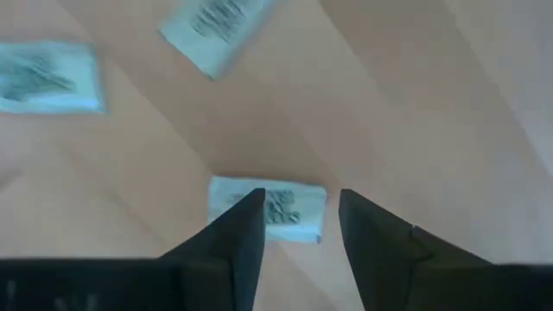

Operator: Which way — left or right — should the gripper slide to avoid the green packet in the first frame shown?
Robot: right
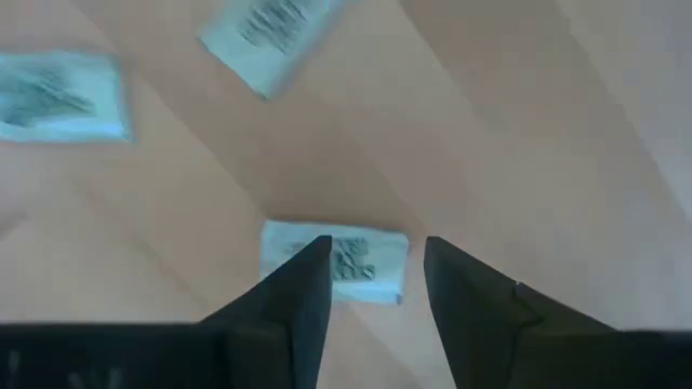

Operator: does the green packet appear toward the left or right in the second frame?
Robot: left
